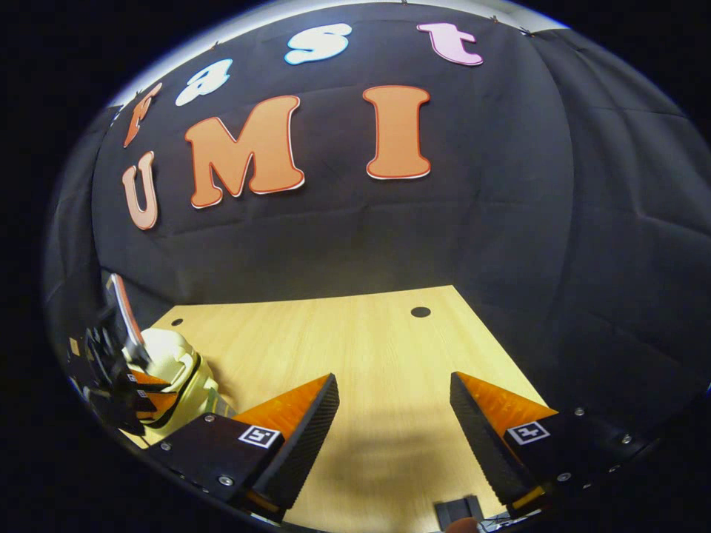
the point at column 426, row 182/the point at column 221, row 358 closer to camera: The point at column 221, row 358.
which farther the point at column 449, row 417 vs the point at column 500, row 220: The point at column 500, row 220.
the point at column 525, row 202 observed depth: 57.0 centimetres.
